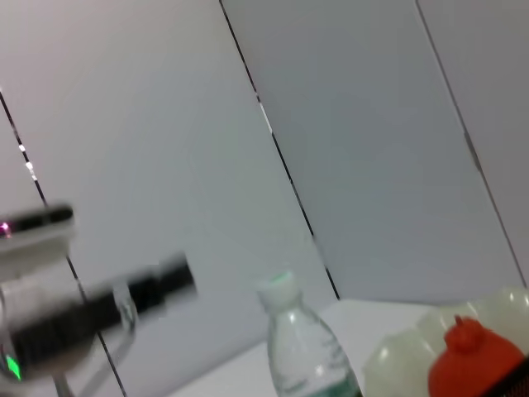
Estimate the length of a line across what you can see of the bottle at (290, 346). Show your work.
Actual span ≈ 5.2 cm
Opposite edges: (268, 355), (331, 330)
Span in the image = √((331 - 268)² + (355 - 330)²) = 68 px
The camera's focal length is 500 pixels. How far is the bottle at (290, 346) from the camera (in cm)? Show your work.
Depth = focal length · actual span / span in the image = 500 · 5.2 / 68 = 38.2 cm
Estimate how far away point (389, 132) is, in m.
0.689
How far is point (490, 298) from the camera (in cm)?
51.7
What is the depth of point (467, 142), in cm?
59.1
